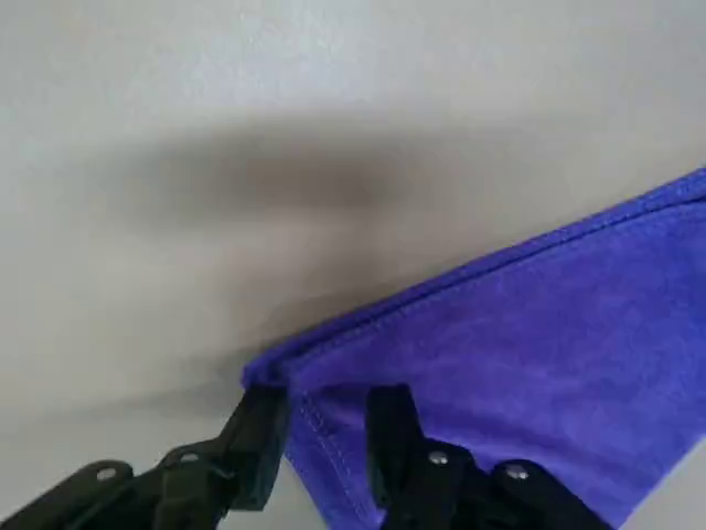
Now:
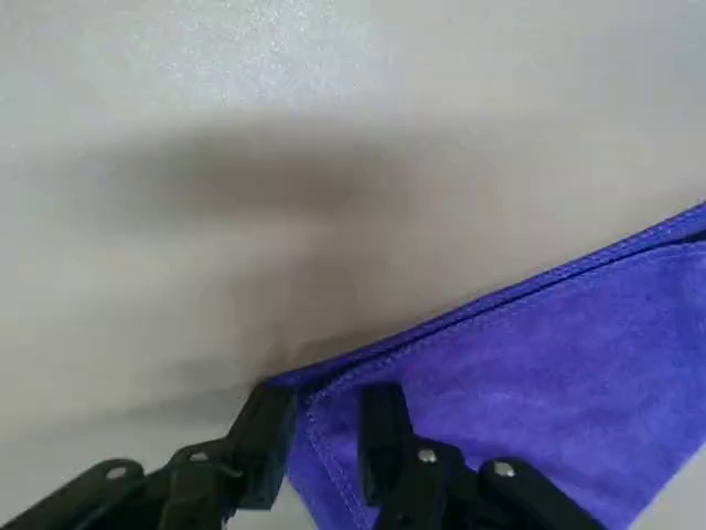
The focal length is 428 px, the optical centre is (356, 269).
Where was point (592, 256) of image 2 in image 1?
[594, 218]
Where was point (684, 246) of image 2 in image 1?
[694, 207]
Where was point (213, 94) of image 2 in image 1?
[195, 40]
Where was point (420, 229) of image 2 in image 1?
[410, 184]
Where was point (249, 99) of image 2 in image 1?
[232, 46]
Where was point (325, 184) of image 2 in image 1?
[311, 136]
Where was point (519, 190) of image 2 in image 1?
[513, 144]
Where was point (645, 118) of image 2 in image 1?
[652, 66]
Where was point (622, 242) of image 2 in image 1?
[627, 202]
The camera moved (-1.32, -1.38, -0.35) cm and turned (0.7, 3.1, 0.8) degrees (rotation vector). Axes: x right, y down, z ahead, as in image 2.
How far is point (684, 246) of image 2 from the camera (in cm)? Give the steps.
Match in image 1: (694, 207)
Lens distortion: small
Without the rotation = (694, 207) rotated by (-0.7, -3.1, -0.8) degrees = (657, 210)
Shift in y = 210 - 246 = -36 px
Pixels from centre = 210 - 269 = -59 px
Depth = (focal length · move down - pixels from centre · move ahead) / shift = (428 · (-1.38) - (-59) · (-0.35)) / (-36) = (-590.64 - 20.65) / (-36) = -611.29 / (-36) = 17.0 cm
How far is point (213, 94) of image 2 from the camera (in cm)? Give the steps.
Match in image 1: (195, 40)
Lens distortion: small
Without the rotation = (195, 40) rotated by (-0.7, -3.1, -0.8) degrees = (166, 44)
Shift in y = 44 - 94 = -50 px
Pixels from centre = 44 - 269 = -225 px
Depth = (focal length · move down - pixels from centre · move ahead) / shift = (428 · (-1.38) - (-225) · (-0.35)) / (-50) = (-590.64 - 78.75) / (-50) = -669.39 / (-50) = 13.4 cm
